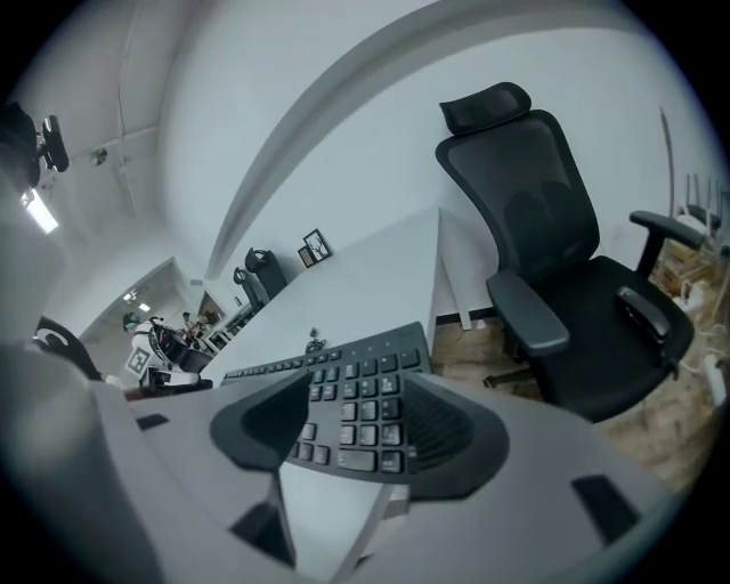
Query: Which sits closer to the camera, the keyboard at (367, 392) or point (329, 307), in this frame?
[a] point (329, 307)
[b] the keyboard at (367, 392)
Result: b
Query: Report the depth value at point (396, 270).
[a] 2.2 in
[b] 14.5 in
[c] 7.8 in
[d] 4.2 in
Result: b
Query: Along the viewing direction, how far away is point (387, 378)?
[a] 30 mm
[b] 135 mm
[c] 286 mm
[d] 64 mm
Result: b
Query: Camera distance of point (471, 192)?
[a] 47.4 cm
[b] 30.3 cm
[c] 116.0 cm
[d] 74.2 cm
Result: a
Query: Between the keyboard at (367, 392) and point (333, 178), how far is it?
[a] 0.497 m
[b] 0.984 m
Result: b
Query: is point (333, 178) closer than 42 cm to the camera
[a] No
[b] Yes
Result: a
